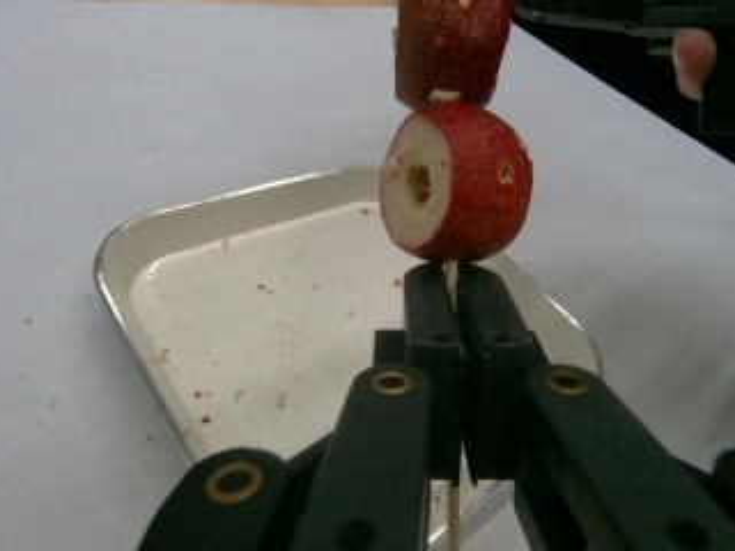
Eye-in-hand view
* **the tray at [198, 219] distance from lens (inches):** 8.0
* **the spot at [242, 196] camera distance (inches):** 8.3
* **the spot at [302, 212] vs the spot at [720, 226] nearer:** spot at [302, 212]
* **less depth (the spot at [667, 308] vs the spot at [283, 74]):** spot at [667, 308]
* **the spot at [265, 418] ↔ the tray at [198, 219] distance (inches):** 3.5
